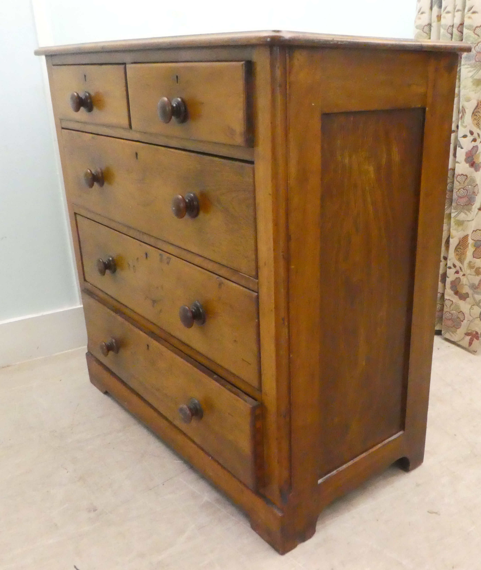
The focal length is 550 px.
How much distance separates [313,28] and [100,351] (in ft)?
4.77

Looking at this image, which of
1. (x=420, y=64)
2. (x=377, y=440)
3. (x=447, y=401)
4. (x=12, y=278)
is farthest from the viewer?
(x=12, y=278)

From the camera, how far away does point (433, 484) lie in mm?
1181

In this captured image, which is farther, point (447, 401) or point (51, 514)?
point (447, 401)

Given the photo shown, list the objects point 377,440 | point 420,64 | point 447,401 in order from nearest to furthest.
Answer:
point 420,64 → point 377,440 → point 447,401

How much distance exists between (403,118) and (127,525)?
945 millimetres

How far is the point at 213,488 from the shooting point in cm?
120

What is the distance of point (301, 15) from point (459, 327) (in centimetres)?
127

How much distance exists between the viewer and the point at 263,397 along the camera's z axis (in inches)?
37.3

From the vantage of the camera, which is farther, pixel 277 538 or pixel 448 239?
pixel 448 239

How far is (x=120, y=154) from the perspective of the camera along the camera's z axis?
1.17 m

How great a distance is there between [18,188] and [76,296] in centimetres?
40

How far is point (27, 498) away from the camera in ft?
3.94

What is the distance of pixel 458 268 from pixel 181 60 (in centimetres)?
119

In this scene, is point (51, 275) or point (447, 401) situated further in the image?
point (51, 275)

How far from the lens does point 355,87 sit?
0.85 metres

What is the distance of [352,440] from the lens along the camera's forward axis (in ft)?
3.58

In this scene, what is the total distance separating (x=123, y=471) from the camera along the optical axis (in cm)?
127

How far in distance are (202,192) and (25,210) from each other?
99 centimetres

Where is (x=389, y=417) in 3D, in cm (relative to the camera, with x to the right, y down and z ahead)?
(31, 28, 114)

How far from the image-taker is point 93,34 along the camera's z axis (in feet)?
5.54

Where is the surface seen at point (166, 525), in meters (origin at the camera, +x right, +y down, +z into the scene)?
(-0.15, 0.49, 1.10)

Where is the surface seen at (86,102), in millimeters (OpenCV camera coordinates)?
(-341, -404, 1214)
